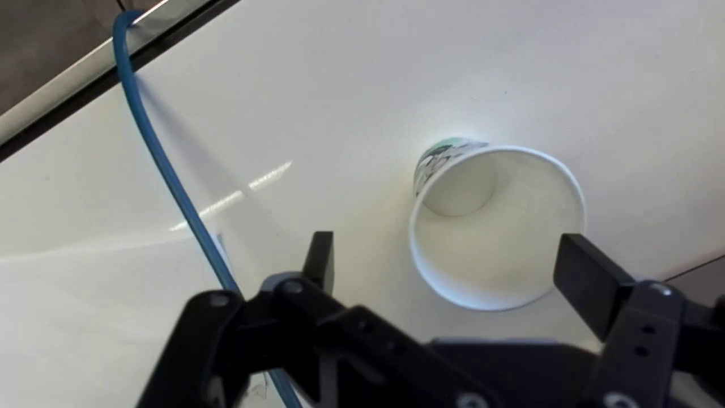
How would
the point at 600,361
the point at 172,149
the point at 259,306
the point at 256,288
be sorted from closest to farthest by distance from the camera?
1. the point at 600,361
2. the point at 259,306
3. the point at 172,149
4. the point at 256,288

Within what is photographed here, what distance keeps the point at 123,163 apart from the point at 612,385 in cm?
33.7

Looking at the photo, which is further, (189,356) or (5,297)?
(5,297)

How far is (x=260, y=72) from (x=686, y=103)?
298 mm

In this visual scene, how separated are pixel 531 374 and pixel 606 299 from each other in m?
0.058

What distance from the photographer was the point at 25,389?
1.266 ft

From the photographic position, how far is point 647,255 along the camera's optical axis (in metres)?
0.331

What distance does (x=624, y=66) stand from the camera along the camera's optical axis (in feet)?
0.926

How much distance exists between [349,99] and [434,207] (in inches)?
4.04

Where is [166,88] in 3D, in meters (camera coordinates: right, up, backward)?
(-0.141, 0.083, -0.296)

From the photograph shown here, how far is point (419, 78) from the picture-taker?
0.287 meters

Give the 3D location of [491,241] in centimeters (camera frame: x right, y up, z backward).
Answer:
(9.9, -2.8, -32.9)

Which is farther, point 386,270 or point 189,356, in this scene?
point 386,270

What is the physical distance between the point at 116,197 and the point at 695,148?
43.5 centimetres

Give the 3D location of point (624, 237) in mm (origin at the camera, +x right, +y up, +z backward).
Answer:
(203, -25, -326)

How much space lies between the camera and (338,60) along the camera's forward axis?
285mm

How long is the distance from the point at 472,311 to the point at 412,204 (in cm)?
11.1

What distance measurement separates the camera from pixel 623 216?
0.320m

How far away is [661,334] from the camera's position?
0.090m

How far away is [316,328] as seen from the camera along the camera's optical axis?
94mm

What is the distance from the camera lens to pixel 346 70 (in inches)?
11.31

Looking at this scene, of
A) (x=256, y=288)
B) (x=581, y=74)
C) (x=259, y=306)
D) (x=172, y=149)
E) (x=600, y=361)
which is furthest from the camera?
(x=256, y=288)

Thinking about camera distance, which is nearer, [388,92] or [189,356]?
[189,356]
